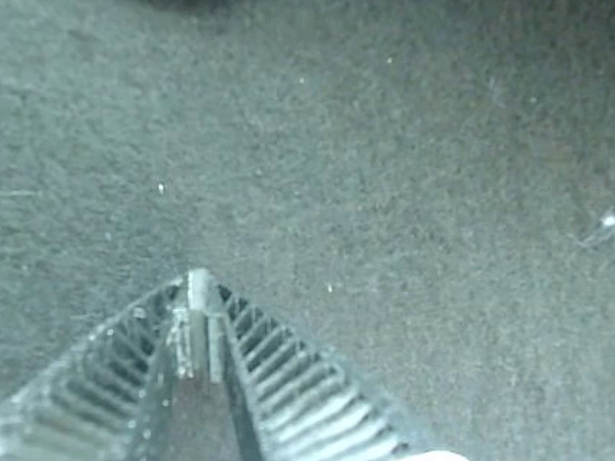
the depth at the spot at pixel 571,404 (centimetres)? 20.4 cm
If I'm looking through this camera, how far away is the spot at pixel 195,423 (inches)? 6.2 in
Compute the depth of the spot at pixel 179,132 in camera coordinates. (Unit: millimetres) 158 mm
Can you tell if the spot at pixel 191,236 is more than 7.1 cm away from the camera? yes
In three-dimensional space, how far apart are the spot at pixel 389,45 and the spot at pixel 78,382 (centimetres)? 11.9 cm
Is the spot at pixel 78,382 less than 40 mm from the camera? no
